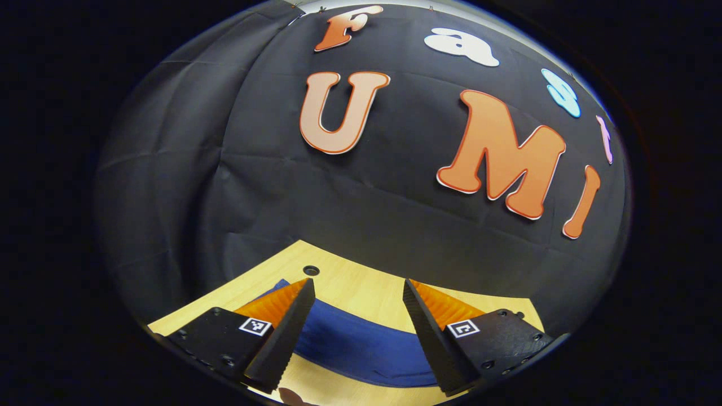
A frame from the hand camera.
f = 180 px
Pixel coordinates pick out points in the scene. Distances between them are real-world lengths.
The estimated distance from point (397,340) to point (280,113) is 92.4 cm.
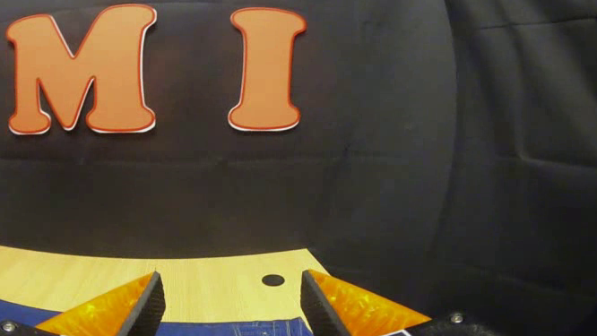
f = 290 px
The estimated distance from point (181,39) to point (71,163) is 35.8 cm.
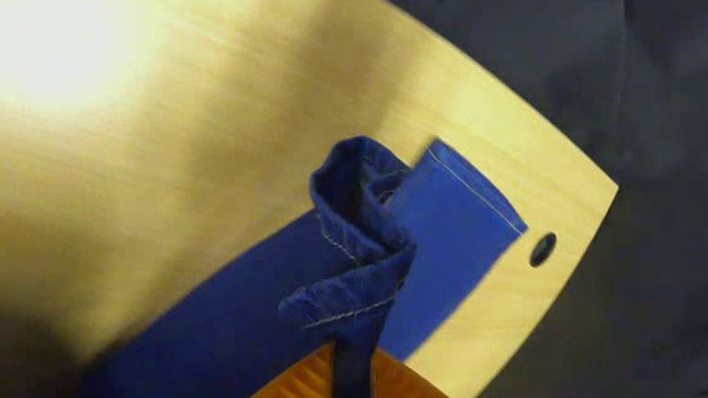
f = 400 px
The estimated distance from point (67,132) to point (109,164) is 4.1 cm.
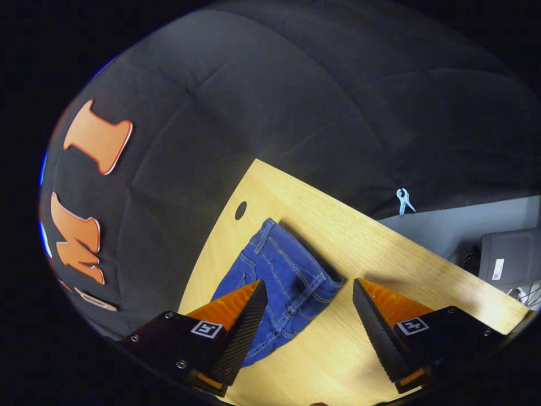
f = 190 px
The estimated distance from point (397,227) to point (174,118) is 102.4 cm.
